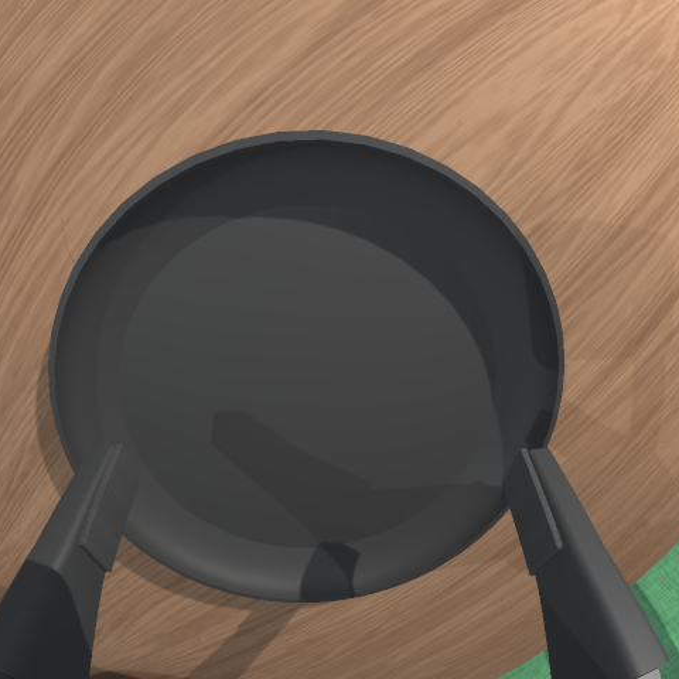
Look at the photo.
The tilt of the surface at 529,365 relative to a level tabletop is 36°.
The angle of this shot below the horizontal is 70°.
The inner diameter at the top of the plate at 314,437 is 0.15 meters.
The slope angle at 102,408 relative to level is 25°.
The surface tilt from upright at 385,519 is 90°.
